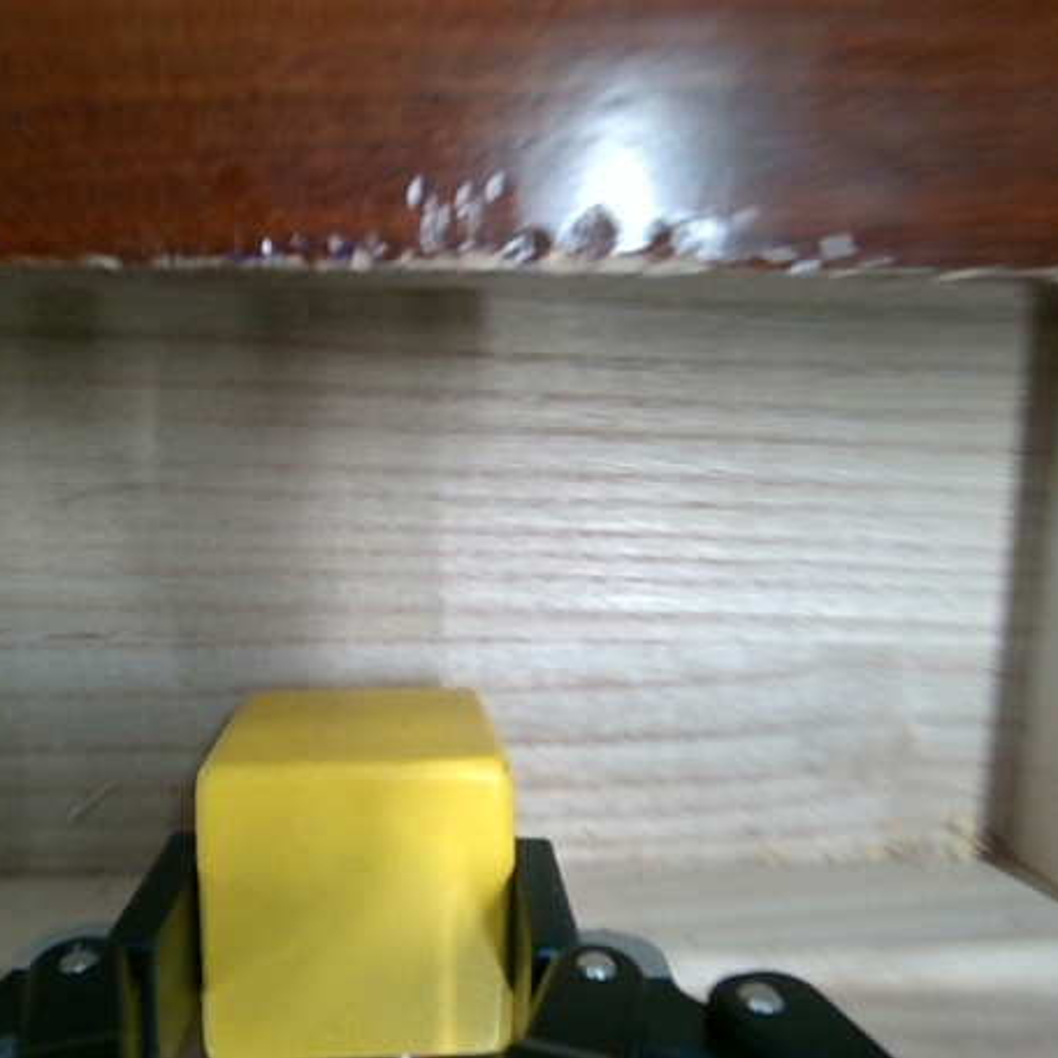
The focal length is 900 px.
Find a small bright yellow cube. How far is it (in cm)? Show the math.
Position in the image: (353, 871)
Edge pixels: (199, 880), (514, 867)
Size in pixels = √((514 - 199)² + (880 - 867)²) = 315 px
True size ≈ 4.9 cm
Distance = focal length × true size / size in pixels = 900 × 4.9 / 315 = 14.0 cm
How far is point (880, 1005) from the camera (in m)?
0.179
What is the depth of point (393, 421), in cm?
20.4
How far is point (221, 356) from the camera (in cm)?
19.9
